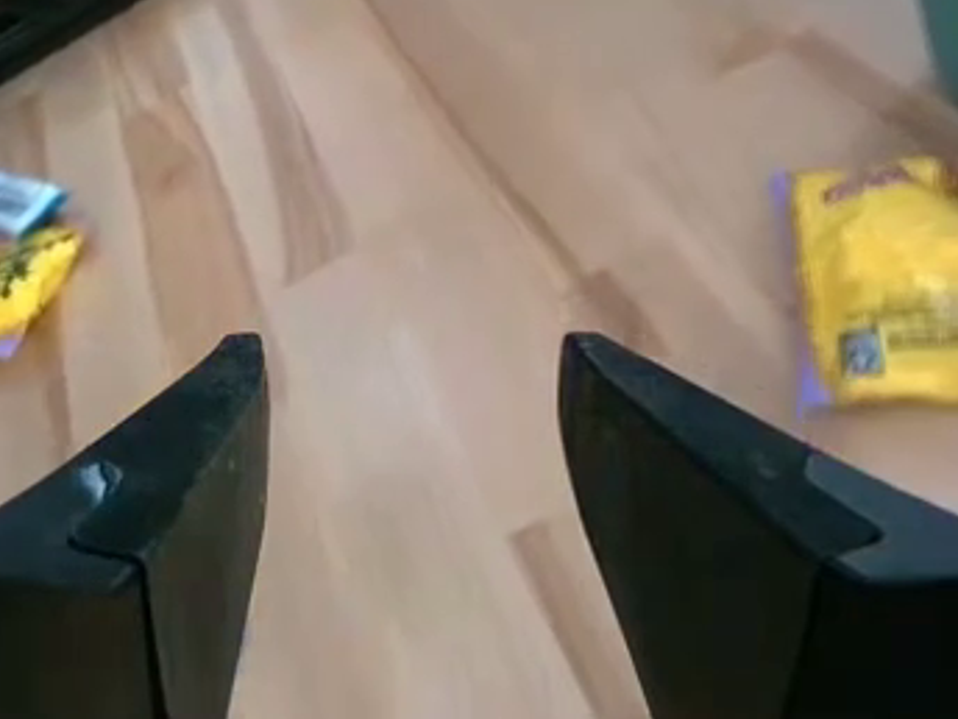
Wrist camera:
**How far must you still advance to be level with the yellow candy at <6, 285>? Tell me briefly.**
Around 25.7 cm to go.

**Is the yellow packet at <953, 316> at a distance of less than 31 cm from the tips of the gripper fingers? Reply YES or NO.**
YES

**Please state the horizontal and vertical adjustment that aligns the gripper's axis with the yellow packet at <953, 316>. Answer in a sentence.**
Move 13.4 cm to the right and 4.0 cm down.

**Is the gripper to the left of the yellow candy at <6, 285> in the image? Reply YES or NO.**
NO

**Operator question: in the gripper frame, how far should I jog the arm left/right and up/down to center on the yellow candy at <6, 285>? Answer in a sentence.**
Aligning the claw with the yellow candy at <6, 285> in the end effector's frame takes 15.7 cm to the left and 10.2 cm down.

